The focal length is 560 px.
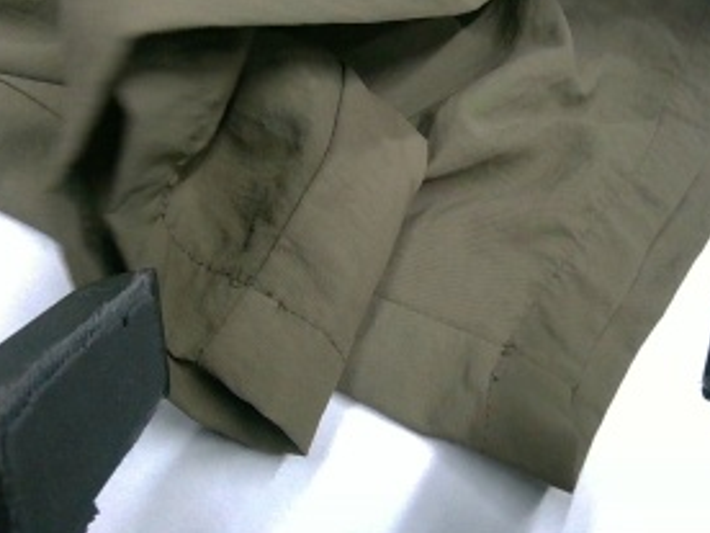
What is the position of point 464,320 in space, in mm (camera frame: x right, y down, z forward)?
(27, 13, 138)

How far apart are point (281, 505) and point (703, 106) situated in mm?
199

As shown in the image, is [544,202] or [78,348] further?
[544,202]

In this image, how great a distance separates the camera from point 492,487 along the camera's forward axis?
120 millimetres

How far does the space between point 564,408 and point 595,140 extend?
8.7 centimetres

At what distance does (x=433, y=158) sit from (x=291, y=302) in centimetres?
5.9

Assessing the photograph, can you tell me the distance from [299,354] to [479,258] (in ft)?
0.18

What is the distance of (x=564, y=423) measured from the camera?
0.410ft

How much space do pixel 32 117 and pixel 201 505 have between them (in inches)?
4.11

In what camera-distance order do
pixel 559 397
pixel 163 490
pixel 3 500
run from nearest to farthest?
pixel 3 500 → pixel 163 490 → pixel 559 397

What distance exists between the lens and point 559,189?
6.19 inches

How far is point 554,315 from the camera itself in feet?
0.46

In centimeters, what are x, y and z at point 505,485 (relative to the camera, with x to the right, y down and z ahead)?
(3.3, 4.8, 12.1)

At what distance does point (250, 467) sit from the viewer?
0.12 metres

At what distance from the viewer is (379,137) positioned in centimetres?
13.9

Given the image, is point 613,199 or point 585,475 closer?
point 585,475

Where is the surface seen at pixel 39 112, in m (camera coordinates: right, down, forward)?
(-0.080, -0.039, 0.145)

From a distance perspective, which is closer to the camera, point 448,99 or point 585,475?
point 585,475

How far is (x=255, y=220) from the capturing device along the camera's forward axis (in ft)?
0.42

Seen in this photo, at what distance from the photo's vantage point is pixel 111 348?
72 millimetres

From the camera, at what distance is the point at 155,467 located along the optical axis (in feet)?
0.37

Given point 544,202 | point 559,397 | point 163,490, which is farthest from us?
point 544,202
